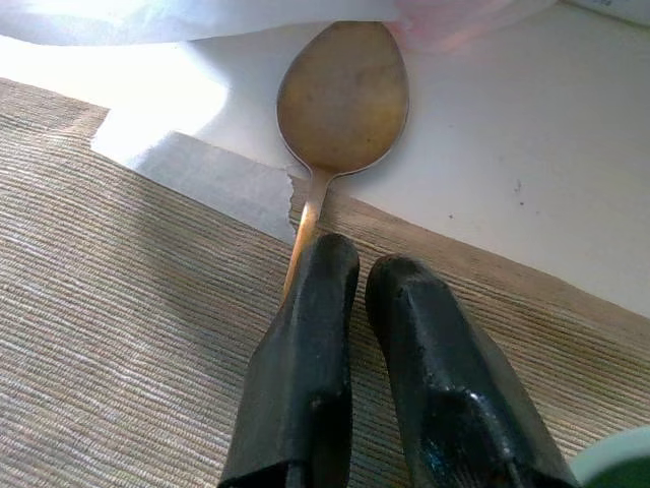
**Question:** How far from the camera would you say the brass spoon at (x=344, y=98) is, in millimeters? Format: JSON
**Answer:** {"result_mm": 127}

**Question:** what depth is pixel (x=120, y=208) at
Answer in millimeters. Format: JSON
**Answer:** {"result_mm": 111}

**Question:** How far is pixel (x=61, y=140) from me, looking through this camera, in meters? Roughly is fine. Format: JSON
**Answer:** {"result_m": 0.12}

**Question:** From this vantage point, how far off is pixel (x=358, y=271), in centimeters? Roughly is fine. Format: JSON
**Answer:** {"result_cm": 10}

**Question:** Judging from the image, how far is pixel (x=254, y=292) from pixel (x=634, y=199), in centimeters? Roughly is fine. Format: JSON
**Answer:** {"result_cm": 11}

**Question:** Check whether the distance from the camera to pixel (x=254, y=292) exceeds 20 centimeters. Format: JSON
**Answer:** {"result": false}

